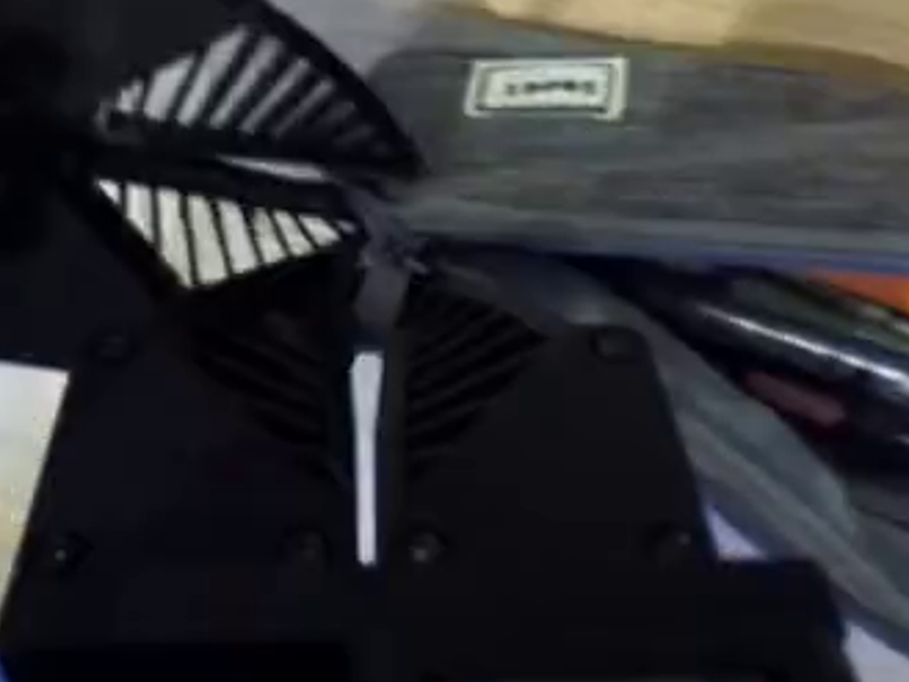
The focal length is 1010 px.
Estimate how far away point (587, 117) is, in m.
0.224
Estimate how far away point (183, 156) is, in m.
0.201
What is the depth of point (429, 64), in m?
0.256
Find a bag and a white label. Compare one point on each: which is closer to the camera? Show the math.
Bag: at (614, 150), depth: about 21.3 cm
White label: at (548, 86), depth: about 23.5 cm
Compare the depths: 21.3 < 23.5
Closer to the camera: bag
